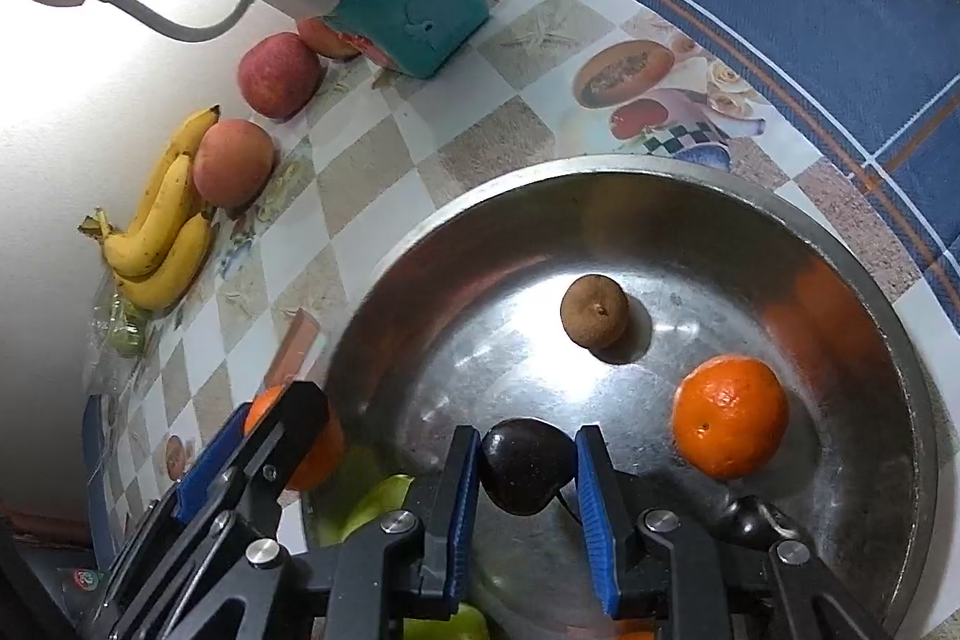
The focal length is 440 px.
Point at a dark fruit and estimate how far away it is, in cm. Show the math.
Location: (529, 459)
Edge pixels: (490, 429), (555, 494)
Span in the image = sqrt((555 - 490)^2 + (494 - 429)^2) = 92 px
Actual span ≈ 2.5 cm
Depth = focal length * actual span / span in the image = 440 * 2.5 / 92 = 12.0 cm
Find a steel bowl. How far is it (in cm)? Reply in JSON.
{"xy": [457, 335], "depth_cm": 18.3}
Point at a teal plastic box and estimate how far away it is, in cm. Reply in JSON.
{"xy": [413, 0], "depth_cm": 18.9}
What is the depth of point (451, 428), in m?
0.179
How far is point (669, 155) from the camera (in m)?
0.162
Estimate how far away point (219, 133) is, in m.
0.250
